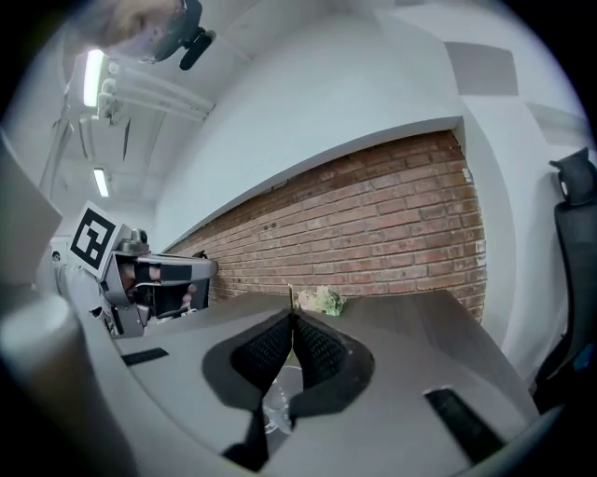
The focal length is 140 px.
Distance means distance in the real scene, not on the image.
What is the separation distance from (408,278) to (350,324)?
0.335m

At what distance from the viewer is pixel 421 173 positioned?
1.481 feet

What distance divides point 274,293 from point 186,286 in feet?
2.501

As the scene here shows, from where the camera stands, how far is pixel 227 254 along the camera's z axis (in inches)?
45.24

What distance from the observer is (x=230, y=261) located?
112.3 centimetres

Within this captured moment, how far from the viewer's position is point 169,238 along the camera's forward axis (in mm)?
1894

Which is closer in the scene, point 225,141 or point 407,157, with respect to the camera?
point 407,157

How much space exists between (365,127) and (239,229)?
3.319 ft

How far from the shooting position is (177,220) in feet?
5.164

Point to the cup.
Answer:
[278, 402]

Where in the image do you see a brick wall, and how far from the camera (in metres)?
(373, 223), 0.575 metres

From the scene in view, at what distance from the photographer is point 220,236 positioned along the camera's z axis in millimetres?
1196

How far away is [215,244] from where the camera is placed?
1.250m

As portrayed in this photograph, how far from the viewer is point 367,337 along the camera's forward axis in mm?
324

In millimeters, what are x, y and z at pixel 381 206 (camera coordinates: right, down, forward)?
(366, -149, 554)

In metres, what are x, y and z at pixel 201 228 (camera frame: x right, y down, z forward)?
(-1.098, -0.133, 1.425)

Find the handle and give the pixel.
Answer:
[289, 296]

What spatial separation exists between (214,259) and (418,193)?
1.619 meters

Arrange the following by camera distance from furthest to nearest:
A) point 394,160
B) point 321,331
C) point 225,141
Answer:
1. point 225,141
2. point 394,160
3. point 321,331

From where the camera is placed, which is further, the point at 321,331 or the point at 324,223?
the point at 324,223
